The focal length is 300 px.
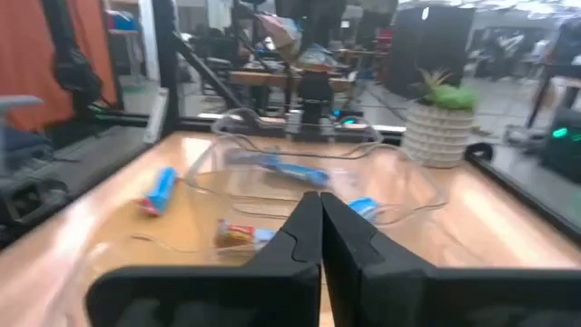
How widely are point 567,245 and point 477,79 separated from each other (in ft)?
15.993

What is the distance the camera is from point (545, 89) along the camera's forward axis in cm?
367.7

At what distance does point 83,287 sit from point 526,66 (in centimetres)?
527.6

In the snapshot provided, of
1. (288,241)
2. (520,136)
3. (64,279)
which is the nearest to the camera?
(288,241)

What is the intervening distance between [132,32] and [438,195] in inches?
193.07

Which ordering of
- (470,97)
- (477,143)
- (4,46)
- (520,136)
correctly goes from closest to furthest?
1. (470,97)
2. (477,143)
3. (4,46)
4. (520,136)

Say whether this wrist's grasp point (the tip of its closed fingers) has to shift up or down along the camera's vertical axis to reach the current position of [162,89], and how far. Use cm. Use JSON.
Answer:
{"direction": "up", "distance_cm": 20.1}

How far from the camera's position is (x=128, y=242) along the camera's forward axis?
1.147ft

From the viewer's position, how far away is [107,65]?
8.893 feet

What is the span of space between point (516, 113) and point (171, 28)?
4.874 meters

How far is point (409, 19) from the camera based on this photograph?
13.386 feet

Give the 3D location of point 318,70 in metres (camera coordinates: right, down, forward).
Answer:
(0.062, -0.213, 0.665)

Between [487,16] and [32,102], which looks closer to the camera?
[32,102]

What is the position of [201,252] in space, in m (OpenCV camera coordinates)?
(-0.103, 0.103, 0.338)

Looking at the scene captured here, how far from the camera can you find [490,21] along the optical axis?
164.02 inches

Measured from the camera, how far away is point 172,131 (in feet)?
2.510

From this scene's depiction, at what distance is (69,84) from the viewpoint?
713mm

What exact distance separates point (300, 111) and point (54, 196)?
1.695ft

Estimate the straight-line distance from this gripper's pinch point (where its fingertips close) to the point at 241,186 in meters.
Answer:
0.402

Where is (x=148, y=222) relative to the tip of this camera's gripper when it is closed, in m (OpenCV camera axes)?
(-0.202, 0.060, 0.282)

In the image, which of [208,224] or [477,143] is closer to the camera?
[208,224]

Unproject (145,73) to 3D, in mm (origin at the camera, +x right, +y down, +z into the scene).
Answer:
(-2232, -1393, 4461)

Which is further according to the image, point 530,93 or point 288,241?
point 530,93

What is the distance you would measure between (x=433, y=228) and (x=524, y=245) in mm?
116

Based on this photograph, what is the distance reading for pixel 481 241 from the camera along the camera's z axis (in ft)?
1.293

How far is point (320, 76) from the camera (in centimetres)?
67.2

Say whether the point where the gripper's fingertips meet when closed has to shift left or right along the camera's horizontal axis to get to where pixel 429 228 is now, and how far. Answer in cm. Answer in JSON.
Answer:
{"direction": "right", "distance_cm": 18.8}
